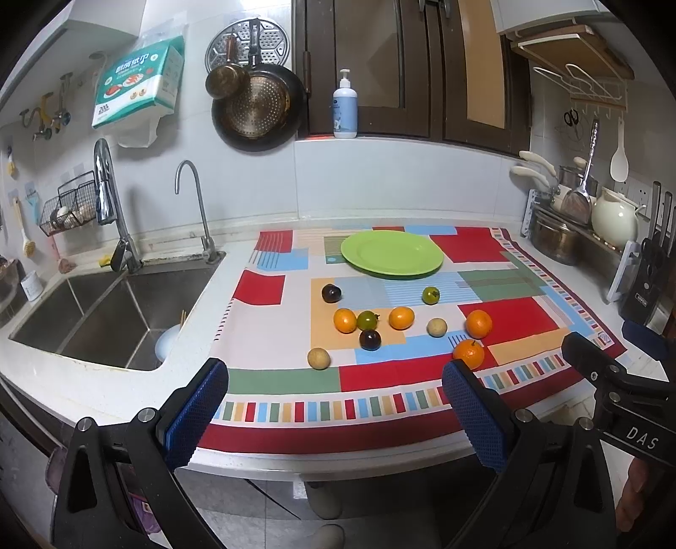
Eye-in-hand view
Q1. How much distance separates the camera from the spot at (x=417, y=192)?
A1. 0.632 m

Q2. What distance is the spot at (x=378, y=462) from the camera at?
A2. 0.198 m

Q3. Check: the spot at (x=371, y=128) nearer than 0.8 m to camera?
A3. yes

Q4. Which one is closer up, the spot at (x=399, y=221) or the spot at (x=151, y=379)?
A4. the spot at (x=151, y=379)

Q5. Estimate depth: the spot at (x=428, y=182).
A5. 0.616 m

Q6. what is distance of the spot at (x=291, y=275) to the camera
A6. 0.488 m

Q7. Measure how far the spot at (x=291, y=275) and the spot at (x=371, y=128) are from each other.
A7. 0.448 m

